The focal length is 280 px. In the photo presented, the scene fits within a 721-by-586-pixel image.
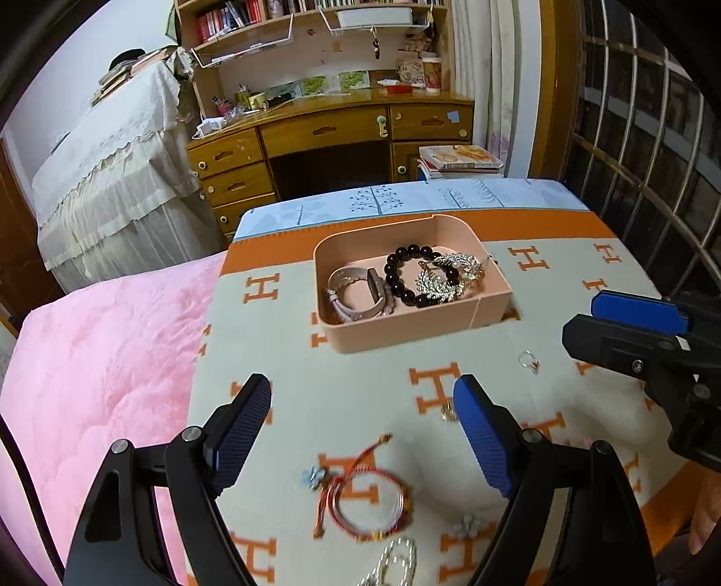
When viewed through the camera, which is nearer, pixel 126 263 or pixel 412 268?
pixel 412 268

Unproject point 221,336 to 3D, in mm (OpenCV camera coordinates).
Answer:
(-159, 35, 292)

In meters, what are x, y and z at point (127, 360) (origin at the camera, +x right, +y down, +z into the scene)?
(-0.507, 0.120, 0.441)

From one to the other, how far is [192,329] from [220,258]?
0.199 metres

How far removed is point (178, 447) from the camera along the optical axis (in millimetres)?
63

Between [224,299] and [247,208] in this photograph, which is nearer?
[224,299]

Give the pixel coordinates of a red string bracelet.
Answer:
[367, 501]

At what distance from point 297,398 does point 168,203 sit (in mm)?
1174

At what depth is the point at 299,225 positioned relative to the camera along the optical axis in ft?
1.354

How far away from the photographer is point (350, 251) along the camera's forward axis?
325 mm

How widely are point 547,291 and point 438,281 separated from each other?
5.71 inches

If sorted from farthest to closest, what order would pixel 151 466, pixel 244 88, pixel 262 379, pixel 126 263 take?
pixel 126 263 > pixel 244 88 > pixel 262 379 > pixel 151 466

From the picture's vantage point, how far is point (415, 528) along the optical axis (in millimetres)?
155

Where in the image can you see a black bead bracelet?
(406, 266)

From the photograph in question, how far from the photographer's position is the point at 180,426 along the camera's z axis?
0.352 metres

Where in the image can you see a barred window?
[645,158]

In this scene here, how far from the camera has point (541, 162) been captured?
0.713 meters

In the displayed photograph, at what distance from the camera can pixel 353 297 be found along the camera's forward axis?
301 mm

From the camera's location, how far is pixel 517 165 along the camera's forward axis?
88.0 centimetres

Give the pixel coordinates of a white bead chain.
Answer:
[397,557]

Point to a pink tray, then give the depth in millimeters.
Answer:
[419,331], 249 millimeters

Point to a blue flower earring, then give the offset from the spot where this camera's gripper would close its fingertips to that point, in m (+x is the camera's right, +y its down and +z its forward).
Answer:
(312, 476), offset (-0.035, 0.096, 0.052)

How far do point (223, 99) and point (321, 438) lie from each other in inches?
62.66
